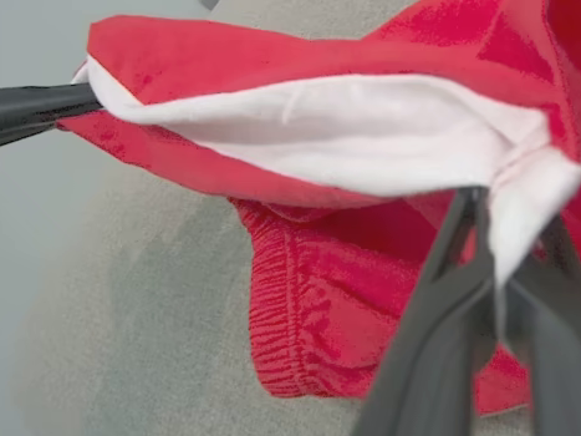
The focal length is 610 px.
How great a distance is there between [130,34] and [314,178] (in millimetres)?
147

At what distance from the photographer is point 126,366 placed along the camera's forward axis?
1.328 feet

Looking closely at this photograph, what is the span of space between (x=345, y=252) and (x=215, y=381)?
0.128m

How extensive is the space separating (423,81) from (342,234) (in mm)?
112

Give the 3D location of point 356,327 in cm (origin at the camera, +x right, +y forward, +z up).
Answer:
(2.2, 20.9, -3.6)

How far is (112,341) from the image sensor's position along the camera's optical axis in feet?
1.412

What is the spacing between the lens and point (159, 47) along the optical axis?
0.265 meters

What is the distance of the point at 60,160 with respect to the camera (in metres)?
1.220

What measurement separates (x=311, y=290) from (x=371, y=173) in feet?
0.303

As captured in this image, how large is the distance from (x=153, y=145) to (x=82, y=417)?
243mm

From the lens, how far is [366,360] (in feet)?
0.666

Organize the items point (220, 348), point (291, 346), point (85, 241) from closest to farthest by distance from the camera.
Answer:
1. point (291, 346)
2. point (220, 348)
3. point (85, 241)

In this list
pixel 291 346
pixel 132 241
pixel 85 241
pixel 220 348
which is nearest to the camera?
pixel 291 346

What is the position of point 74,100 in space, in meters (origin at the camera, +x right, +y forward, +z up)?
(-0.088, 0.291, 0.051)

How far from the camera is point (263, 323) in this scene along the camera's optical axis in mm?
229

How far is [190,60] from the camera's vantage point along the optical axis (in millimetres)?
253

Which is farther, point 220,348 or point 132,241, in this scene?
point 132,241

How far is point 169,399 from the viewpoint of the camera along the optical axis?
35.2cm

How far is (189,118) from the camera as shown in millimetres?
206

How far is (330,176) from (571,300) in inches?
3.47

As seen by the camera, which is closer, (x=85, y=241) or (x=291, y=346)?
(x=291, y=346)

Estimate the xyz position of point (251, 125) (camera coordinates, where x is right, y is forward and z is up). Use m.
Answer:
(-0.010, 0.180, 0.026)
